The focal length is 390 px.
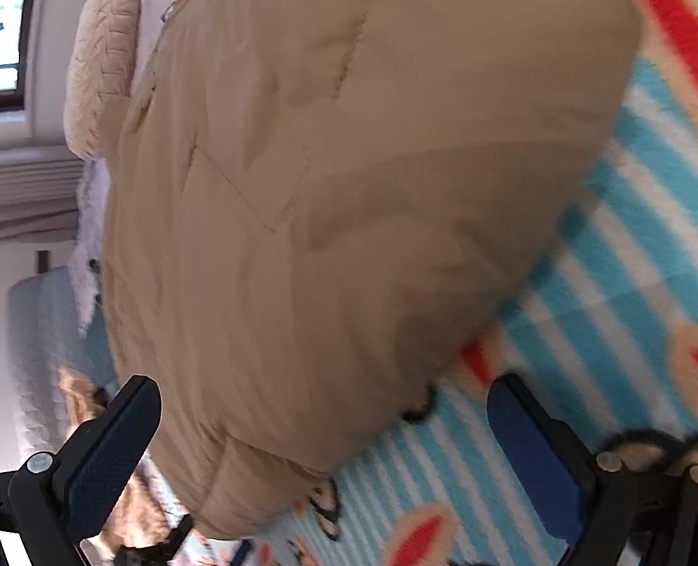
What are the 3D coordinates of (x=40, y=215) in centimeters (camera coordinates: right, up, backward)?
(-175.7, 37.5, -167.0)

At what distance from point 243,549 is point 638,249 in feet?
1.556

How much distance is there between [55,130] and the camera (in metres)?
1.426

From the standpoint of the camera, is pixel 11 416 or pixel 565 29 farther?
pixel 11 416

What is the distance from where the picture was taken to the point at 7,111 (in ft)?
4.039

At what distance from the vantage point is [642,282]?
2.99 inches

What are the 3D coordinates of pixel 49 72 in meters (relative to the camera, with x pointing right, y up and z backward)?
(-1.367, 0.971, -1.184)

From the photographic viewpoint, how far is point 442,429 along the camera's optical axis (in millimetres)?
134

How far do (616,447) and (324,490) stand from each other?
17.6 cm

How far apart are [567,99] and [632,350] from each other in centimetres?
6.3

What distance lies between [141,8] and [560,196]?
2.125 ft

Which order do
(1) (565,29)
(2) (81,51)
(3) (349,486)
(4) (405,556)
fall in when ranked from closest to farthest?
(1) (565,29) → (4) (405,556) → (3) (349,486) → (2) (81,51)

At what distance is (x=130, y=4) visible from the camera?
43.2cm

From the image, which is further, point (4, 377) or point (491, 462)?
point (4, 377)

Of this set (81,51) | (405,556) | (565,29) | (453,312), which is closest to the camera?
(565,29)

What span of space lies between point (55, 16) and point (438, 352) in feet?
6.384

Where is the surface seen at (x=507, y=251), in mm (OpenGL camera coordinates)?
(36, 7, -82)

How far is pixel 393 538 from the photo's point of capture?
0.529 ft

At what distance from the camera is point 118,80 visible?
0.475 meters

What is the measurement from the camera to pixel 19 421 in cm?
103.9

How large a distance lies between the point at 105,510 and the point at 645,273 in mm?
140

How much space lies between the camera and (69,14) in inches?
40.73

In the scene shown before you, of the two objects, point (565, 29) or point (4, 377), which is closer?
point (565, 29)
